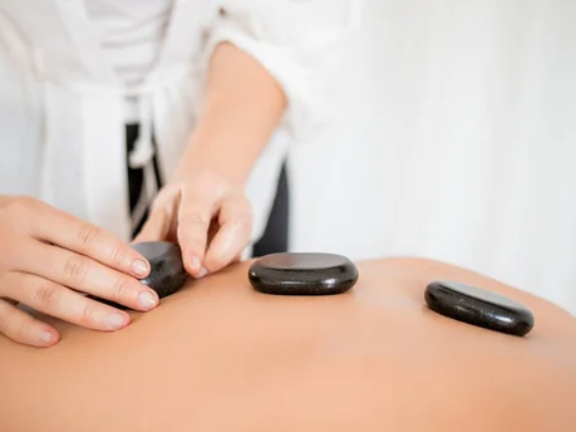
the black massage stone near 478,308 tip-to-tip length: 7 centimetres.
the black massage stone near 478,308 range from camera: 57 centimetres.
